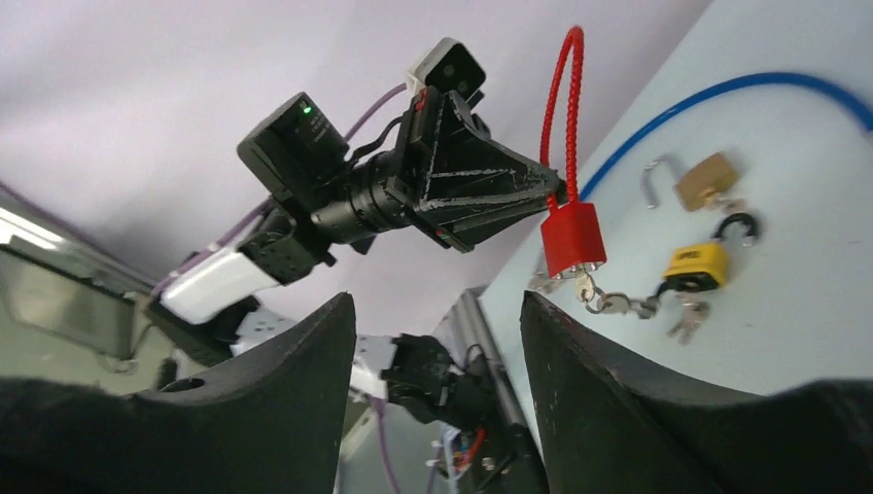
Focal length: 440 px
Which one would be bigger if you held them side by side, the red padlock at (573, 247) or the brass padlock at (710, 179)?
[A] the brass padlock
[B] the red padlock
[A]
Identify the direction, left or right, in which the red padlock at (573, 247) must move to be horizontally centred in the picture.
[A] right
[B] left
[B]
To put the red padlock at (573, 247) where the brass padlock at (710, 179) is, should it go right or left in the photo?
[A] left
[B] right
[B]
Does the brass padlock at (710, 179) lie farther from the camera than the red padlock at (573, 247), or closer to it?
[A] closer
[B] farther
[B]
